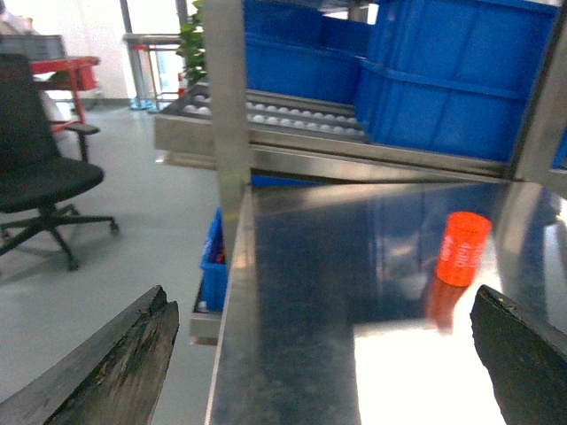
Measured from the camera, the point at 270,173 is 29.4 in away.
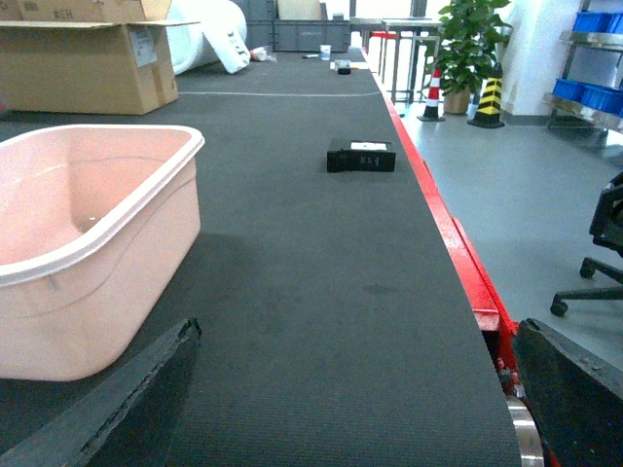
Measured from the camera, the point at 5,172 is 17.7 in away.
